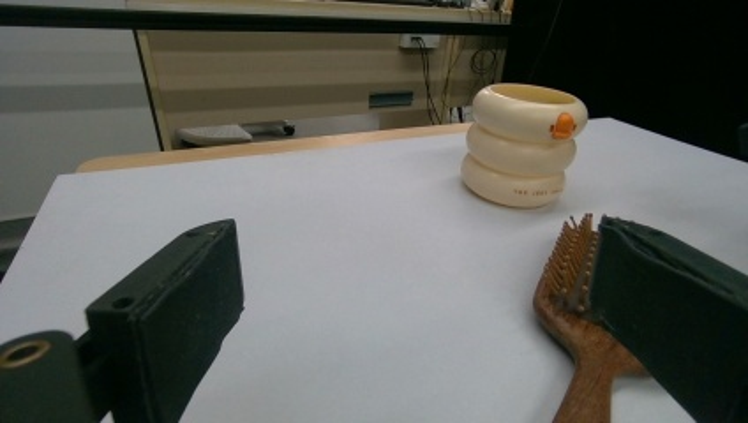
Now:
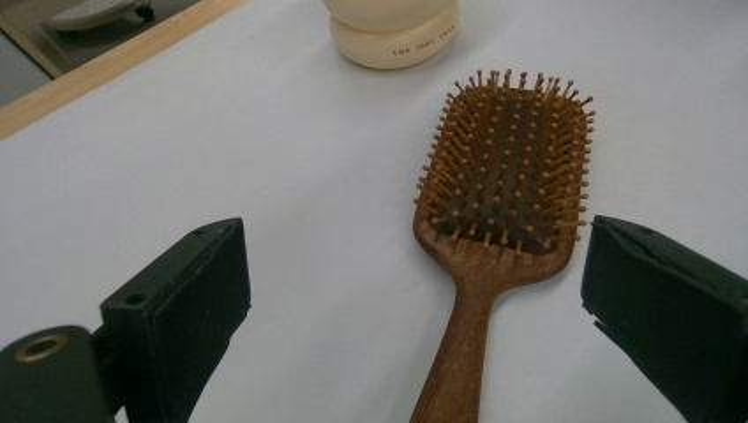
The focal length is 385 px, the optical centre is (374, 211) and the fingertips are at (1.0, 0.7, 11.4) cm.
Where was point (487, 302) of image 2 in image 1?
[610, 373]
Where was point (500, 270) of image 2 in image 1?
[620, 351]
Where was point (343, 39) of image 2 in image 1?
[470, 174]
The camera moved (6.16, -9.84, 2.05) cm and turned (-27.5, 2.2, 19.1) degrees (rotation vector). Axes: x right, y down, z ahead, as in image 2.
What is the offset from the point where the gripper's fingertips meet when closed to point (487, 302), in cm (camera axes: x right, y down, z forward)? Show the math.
Match in image 1: (610, 373)
Lens distortion: small
With the camera's turn undone = (610, 373) rotated by (27.5, -2.2, -19.1) degrees = (591, 104)
Shift in y = 104 - 302 = -198 px
Pixels from centre = 104 - 211 = -107 px
Depth = (focal length * move down - pixels from centre * move ahead) / shift = (385 * (-9.84) - (-107) * 2.05) / (-198) = (-3788.4 - (-219.35)) / (-198) = -3569.05 / (-198) = 18.0 cm
Right of the camera = (x - centre x) * depth / focal length = (487 - 374) * 18.0 / 385 = 5.3 cm
Down from the camera = (y - centre y) * depth / focal length = (302 - 211) * 18.0 / 385 = 4.3 cm
Offset = (right, down, depth) - fingertips = (5.3, 4.3, 18.0) - (1.0, 0.7, 11.4) = (4.3, 3.6, 6.6) cm
Between the fingers? no
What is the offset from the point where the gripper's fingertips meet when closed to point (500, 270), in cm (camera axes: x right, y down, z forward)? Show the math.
Match in image 1: (620, 351)
Lens distortion: small
With the camera's turn undone = (620, 351) rotated by (27.5, -2.2, -19.1) degrees = (599, 80)
Shift in y = 80 - 270 = -190 px
Pixels from centre = 80 - 211 = -131 px
Depth = (focal length * move down - pixels from centre * move ahead) / shift = (385 * (-9.84) - (-131) * 2.05) / (-190) = (-3788.4 - (-268.55)) / (-190) = -3519.85 / (-190) = 18.5 cm
Right of the camera = (x - centre x) * depth / focal length = (500 - 374) * 18.5 / 385 = 6.1 cm
Down from the camera = (y - centre y) * depth / focal length = (270 - 211) * 18.5 / 385 = 2.8 cm
Offset = (right, down, depth) - fingertips = (6.1, 2.8, 18.5) - (1.0, 0.7, 11.4) = (5.1, 2.1, 7.1) cm
Between the fingers? no
